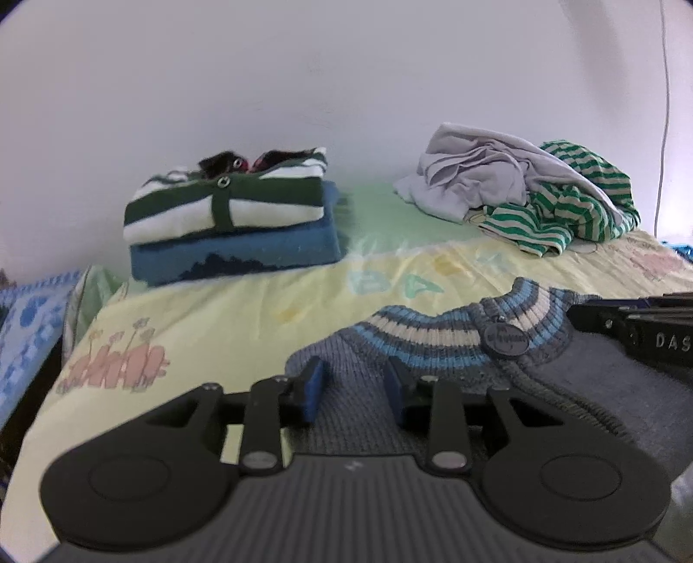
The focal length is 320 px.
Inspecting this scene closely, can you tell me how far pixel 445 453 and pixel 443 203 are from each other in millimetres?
395

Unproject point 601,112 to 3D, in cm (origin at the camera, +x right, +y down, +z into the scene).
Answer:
(53.0, -37.9, 46.4)

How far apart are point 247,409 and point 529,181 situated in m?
0.42

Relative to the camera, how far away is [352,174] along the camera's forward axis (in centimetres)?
50.4

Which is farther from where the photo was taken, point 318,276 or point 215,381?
point 318,276

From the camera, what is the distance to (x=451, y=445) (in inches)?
2.52

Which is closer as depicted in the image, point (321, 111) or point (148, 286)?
point (148, 286)

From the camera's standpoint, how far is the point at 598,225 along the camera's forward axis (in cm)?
30.9

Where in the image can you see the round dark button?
(505,340)

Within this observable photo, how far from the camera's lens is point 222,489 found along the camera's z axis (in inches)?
1.93

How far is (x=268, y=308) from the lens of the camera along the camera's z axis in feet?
0.90

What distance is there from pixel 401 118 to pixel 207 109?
1.020 ft

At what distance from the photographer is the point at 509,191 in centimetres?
36.5

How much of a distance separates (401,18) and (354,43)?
0.306ft

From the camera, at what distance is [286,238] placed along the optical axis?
304 mm

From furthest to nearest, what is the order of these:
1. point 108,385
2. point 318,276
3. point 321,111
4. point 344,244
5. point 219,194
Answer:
point 321,111, point 344,244, point 318,276, point 219,194, point 108,385

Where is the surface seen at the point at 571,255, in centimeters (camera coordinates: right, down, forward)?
(25.0, -3.8, 31.3)

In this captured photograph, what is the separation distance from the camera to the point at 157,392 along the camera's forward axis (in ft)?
0.63
